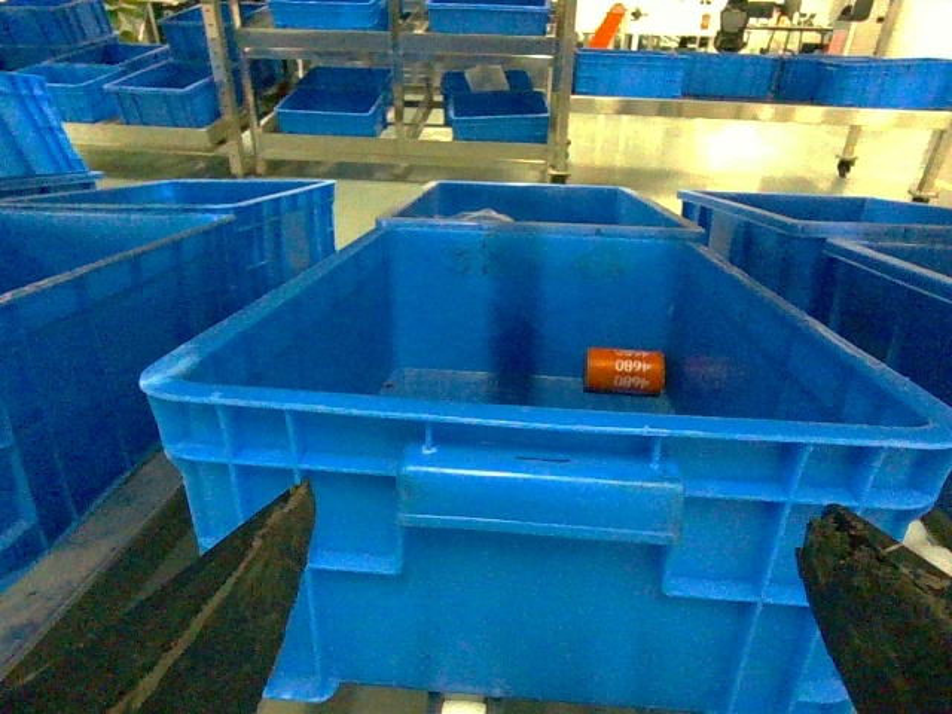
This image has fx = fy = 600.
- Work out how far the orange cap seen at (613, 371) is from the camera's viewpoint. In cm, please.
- 60.1 cm
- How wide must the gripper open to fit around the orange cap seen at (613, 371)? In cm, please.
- 4.4 cm
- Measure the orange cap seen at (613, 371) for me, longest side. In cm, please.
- 7.9 cm
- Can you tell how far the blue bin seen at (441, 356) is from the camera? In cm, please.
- 65.4 cm
